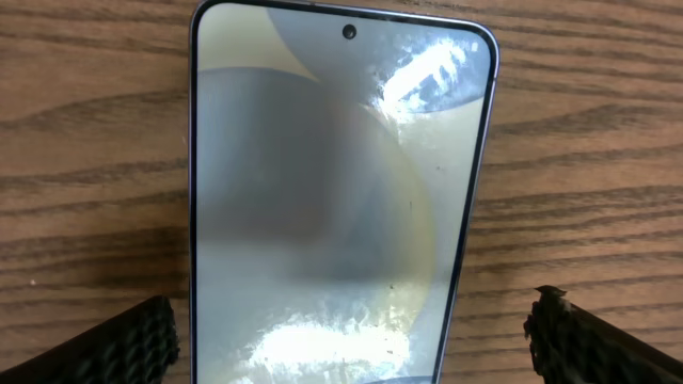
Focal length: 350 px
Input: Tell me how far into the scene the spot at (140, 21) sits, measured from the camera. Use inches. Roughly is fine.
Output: Approximately 3 inches.
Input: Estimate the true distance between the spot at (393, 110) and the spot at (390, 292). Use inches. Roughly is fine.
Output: Straight line: 2 inches.
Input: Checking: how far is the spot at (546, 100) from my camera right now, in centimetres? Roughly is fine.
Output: I'd say 10 centimetres.
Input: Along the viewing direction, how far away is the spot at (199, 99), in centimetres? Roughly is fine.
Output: Depth: 8 centimetres.
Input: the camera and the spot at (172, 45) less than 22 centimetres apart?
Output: yes
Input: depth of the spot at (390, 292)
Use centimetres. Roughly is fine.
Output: 10 centimetres or so.
